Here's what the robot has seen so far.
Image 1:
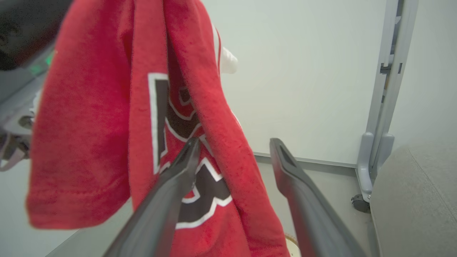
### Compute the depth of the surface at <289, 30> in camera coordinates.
0.662m.

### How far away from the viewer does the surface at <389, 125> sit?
Depth: 0.642m.

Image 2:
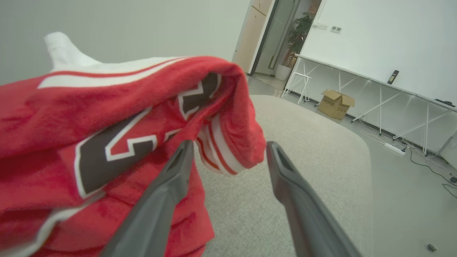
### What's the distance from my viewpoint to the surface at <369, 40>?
Maybe 2.787m.

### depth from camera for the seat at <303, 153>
It's roughly 0.381m from the lens.

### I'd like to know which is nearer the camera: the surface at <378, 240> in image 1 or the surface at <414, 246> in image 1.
The surface at <414, 246> in image 1, I think.

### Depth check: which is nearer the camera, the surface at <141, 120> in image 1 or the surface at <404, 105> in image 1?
The surface at <141, 120> in image 1 is nearer.

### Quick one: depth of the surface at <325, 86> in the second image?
That's 3.296m.

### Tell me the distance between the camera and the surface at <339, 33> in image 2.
Depth: 2.992m.

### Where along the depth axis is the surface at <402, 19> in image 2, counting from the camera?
Approximately 2.511m.

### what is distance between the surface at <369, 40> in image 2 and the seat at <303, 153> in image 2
It comes to 3.378m.

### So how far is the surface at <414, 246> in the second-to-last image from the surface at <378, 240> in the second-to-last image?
Roughly 0.177m.

